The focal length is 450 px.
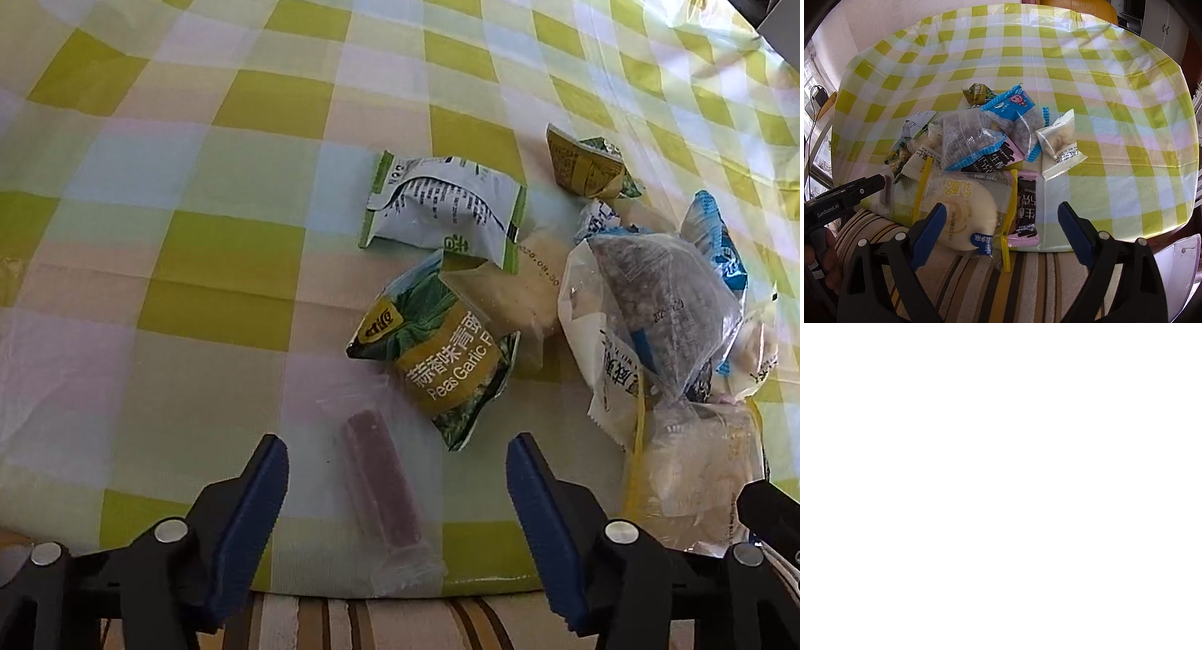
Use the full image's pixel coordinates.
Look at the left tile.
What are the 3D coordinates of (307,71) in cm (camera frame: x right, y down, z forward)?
(-5.4, -14.8, 23.0)

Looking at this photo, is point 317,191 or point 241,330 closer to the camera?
point 241,330

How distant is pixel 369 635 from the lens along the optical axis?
112mm

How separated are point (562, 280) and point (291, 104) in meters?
0.162

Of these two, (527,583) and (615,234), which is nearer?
(527,583)

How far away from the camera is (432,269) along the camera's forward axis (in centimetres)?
16.4

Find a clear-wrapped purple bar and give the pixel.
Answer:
(382,490)

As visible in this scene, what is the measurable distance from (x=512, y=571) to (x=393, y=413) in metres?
0.074

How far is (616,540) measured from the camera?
0.071 metres

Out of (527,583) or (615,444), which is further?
(615,444)

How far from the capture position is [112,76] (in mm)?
183

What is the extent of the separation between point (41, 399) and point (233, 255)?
0.301ft

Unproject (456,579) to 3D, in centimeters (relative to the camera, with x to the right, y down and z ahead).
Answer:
(1.9, 8.7, 13.6)

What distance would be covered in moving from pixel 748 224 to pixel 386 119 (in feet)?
1.208

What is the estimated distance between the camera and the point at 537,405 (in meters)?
0.174

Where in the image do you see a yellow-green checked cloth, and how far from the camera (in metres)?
(120, 152), 0.168 metres

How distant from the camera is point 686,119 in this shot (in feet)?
1.252

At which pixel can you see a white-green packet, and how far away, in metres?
(441,207), 0.171 metres

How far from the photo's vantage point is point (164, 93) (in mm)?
192

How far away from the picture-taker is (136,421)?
0.416 ft
